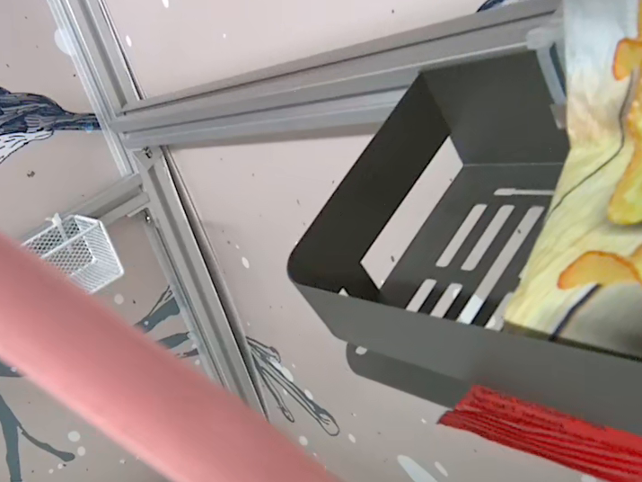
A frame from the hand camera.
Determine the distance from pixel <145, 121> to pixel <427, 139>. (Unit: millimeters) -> 333 millimeters.
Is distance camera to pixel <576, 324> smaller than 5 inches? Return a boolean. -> False
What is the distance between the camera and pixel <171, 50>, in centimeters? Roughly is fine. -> 56 centimeters.
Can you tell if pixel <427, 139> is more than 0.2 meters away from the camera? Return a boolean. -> True
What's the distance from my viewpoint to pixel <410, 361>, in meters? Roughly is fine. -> 0.24 meters.
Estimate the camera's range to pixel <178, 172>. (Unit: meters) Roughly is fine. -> 0.66 meters.
